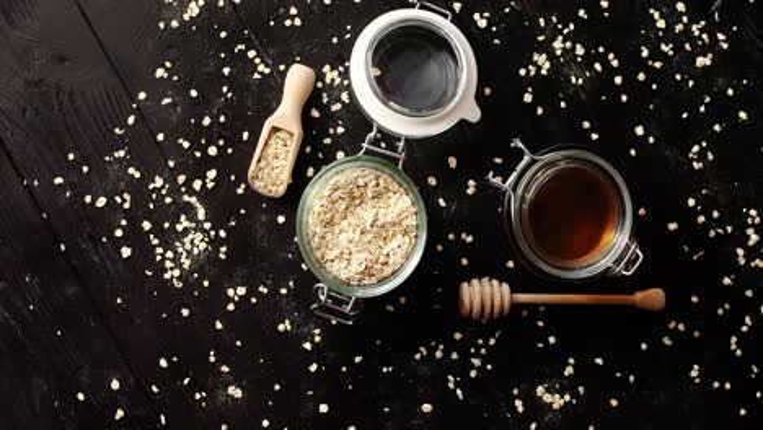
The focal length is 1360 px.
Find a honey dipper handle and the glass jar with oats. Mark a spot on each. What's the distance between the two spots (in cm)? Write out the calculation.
Honey dipper handle: pixel (623, 300), depth ≈ 103.3 cm
Glass jar with oats: pixel (361, 228), depth ≈ 99.4 cm
Gap across the image ≈ 20.7 cm
Depth gap = 103.3 − 99.4 = 3.9 cm
Total distance = √(gap across the image² + depth gap²) = √(20.7² + 3.9²) = 21.1 cm
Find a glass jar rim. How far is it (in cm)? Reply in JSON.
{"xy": [305, 236], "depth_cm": 99.2}
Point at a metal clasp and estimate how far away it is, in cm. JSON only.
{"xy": [516, 170], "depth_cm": 104.1}
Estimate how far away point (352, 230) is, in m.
0.99
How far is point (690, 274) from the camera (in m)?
1.06
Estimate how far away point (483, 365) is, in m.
1.04
